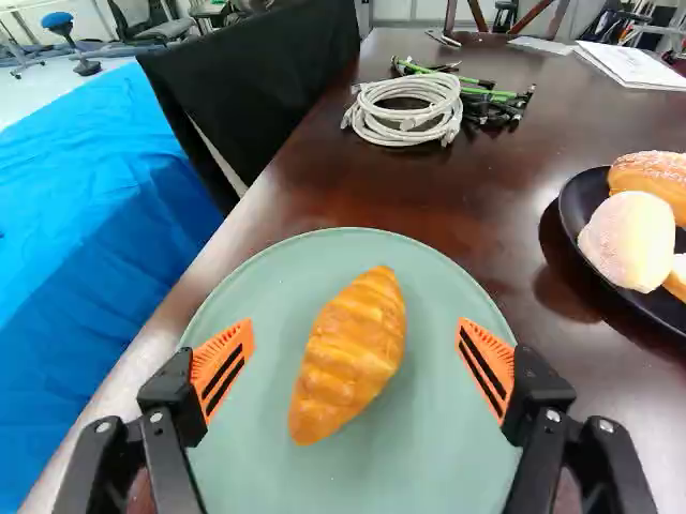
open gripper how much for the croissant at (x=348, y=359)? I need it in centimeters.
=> Probably around 6.3 centimeters.
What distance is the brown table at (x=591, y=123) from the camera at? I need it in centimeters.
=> That's 42.1 centimeters.
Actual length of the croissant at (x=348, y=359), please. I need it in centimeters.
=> 13.1 centimeters end to end.
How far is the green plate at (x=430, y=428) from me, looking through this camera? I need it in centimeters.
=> I'd estimate 17.0 centimeters.
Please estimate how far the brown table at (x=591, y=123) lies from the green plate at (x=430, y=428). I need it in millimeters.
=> I'd say 558 millimeters.
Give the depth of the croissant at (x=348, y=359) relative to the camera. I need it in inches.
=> I'd say 6.4 inches.
